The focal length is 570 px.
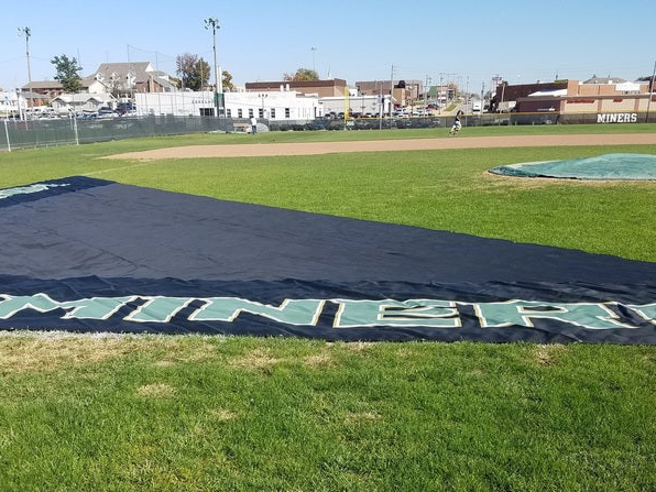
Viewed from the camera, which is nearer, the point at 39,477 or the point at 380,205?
the point at 39,477

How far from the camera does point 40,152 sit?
106ft

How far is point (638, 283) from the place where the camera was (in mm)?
6287

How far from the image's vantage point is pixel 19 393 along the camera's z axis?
169 inches

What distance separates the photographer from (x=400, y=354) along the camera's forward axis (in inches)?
188

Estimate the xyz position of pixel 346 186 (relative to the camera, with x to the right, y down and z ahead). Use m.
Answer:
(0.48, -1.57, 15.02)

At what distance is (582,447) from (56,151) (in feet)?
115

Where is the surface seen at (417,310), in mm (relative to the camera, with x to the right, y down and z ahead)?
(904, 654, 5738)

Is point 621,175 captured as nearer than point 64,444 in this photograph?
No

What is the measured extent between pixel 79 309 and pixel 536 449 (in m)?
4.79

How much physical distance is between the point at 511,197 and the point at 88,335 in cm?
956

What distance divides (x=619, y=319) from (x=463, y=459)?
2782 millimetres

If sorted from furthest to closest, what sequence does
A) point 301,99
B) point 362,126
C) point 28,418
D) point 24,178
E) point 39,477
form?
point 301,99
point 362,126
point 24,178
point 28,418
point 39,477

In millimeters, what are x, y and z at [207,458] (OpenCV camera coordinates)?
(-727, 1280, 3416)

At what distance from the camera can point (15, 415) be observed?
3.92 m

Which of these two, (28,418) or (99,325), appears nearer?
(28,418)

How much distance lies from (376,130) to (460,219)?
46533 mm

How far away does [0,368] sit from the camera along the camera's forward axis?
473cm

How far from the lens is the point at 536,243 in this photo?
26.9 ft

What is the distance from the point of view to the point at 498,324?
210 inches

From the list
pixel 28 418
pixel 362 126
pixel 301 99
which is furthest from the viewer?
pixel 301 99

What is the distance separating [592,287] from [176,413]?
4.59m

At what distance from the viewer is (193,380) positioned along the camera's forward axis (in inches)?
174
